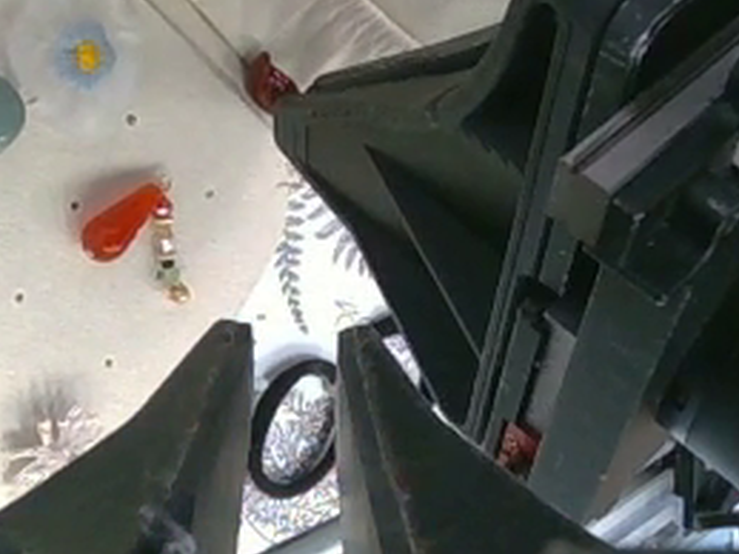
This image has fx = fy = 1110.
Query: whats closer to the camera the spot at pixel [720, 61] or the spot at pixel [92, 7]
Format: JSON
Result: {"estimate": "spot at pixel [720, 61]"}
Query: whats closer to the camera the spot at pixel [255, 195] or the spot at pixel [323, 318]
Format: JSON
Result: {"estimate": "spot at pixel [255, 195]"}
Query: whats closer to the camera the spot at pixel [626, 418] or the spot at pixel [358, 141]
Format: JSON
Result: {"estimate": "spot at pixel [626, 418]"}
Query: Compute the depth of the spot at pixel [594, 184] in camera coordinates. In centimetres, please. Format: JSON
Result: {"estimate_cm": 10.8}
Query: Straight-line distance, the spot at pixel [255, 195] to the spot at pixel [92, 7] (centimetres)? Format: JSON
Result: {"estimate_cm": 5.8}
